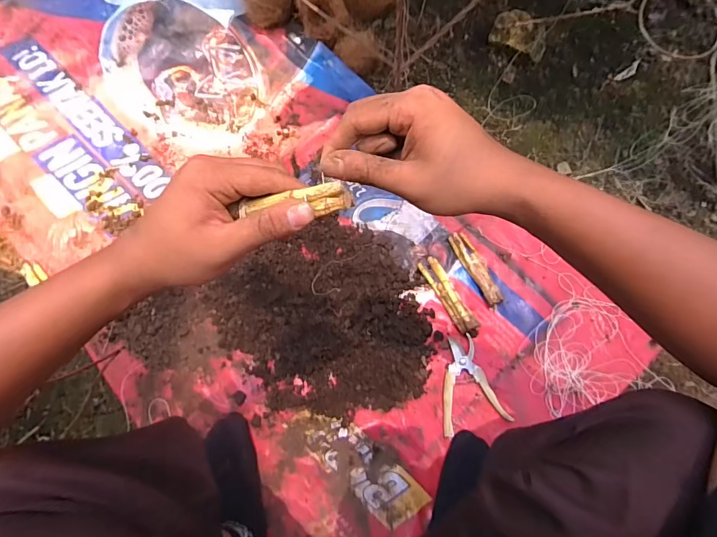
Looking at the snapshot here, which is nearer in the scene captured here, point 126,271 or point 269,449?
point 126,271

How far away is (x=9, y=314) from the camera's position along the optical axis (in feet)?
0.859

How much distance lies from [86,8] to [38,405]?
90.1 centimetres

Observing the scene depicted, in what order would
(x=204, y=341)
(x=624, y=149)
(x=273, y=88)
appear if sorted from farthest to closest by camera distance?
(x=273, y=88) > (x=624, y=149) > (x=204, y=341)

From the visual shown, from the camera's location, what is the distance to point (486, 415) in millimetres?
696

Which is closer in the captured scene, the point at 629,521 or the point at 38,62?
the point at 629,521

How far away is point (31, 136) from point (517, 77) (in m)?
1.030

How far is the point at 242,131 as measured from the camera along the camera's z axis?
0.893 metres

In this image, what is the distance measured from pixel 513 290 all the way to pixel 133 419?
0.680 meters

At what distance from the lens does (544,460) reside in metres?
0.335

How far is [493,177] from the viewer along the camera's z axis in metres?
0.277

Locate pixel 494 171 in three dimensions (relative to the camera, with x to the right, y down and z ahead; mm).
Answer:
(88, -63, 276)

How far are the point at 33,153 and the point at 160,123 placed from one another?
266 millimetres

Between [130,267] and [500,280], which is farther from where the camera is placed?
[500,280]

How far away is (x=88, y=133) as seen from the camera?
886 mm

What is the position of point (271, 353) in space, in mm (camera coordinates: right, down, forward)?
(-150, 146, 735)

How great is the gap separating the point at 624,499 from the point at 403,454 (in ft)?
1.433

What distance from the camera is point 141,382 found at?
728mm

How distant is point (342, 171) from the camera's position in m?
0.300

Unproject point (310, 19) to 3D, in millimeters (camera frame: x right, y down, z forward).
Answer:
(-100, -516, 886)

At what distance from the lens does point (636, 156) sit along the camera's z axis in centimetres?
81.9

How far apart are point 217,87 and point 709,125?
0.931m

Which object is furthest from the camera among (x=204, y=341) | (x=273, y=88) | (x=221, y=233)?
(x=273, y=88)
